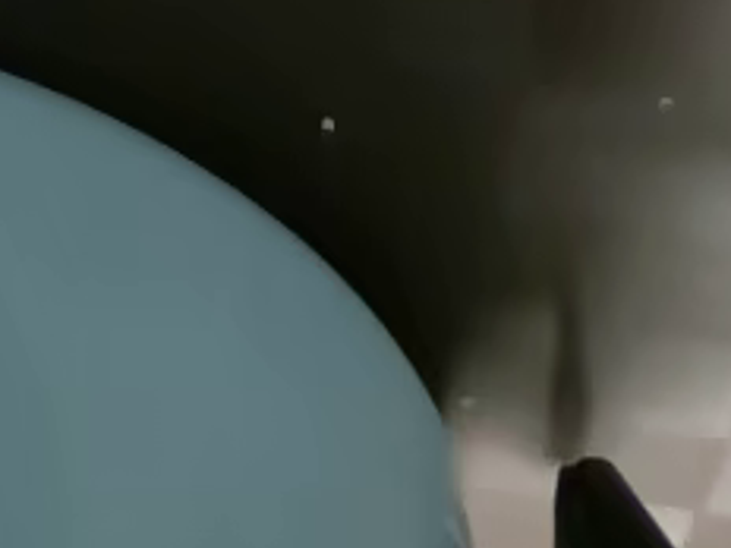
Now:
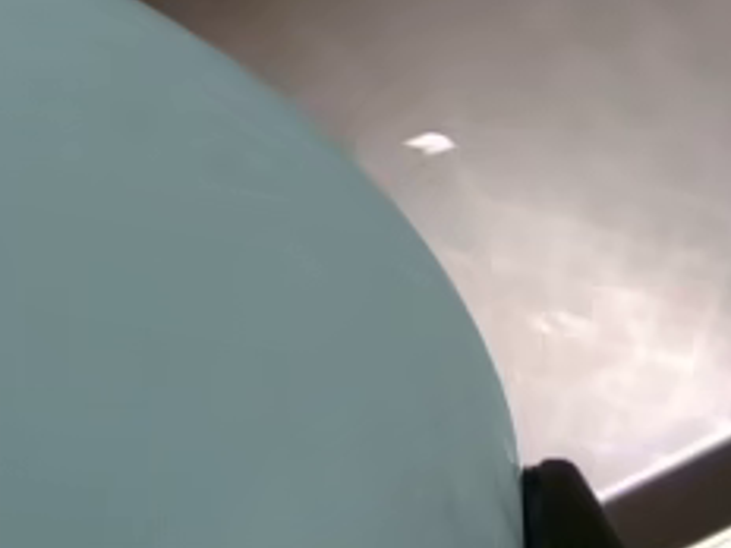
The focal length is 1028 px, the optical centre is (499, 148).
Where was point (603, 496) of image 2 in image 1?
out of view
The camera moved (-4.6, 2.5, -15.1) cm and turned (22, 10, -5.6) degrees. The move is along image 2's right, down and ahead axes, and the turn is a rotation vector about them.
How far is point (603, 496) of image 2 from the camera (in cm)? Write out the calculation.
Same point in image 1: out of view, so can't triangulate
Estimated depth ~ 24.2 cm
